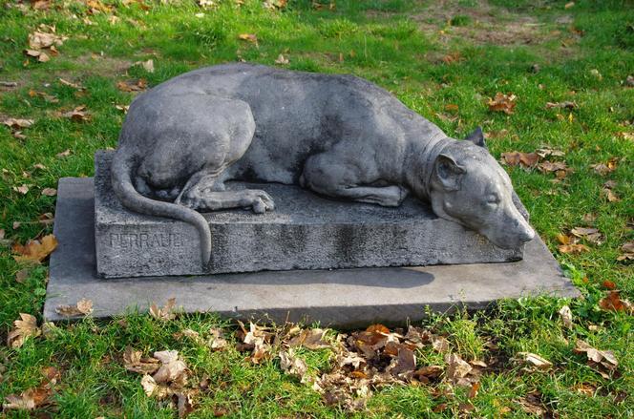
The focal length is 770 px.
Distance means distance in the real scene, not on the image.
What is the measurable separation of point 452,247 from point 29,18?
644cm

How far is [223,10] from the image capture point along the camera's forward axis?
1015 centimetres

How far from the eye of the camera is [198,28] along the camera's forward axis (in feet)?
30.9

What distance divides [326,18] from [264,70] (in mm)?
5471

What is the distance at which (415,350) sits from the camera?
468 cm

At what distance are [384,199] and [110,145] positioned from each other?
305 cm

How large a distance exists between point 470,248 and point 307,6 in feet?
21.8

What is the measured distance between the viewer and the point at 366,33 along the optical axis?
1002 cm

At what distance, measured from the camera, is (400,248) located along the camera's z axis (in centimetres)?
510

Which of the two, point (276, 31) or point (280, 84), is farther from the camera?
point (276, 31)

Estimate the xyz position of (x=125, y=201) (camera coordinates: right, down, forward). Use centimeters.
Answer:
(-119, -5, 480)

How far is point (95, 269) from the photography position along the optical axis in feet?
16.1

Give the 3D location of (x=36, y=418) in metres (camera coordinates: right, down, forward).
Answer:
(-1.46, 1.09, 4.00)

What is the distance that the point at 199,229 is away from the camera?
476cm

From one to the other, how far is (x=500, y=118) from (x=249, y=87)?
12.3 ft

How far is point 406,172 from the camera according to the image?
16.7 feet

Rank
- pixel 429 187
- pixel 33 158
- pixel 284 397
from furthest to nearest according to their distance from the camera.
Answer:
pixel 33 158 > pixel 429 187 > pixel 284 397

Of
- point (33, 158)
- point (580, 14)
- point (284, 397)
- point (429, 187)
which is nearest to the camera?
point (284, 397)

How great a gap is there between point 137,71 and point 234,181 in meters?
3.74

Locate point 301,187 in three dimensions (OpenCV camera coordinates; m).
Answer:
(-0.11, -0.15, 5.29)

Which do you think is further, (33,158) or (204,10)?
(204,10)

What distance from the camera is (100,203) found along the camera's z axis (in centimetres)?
490

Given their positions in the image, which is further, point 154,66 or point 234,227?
point 154,66
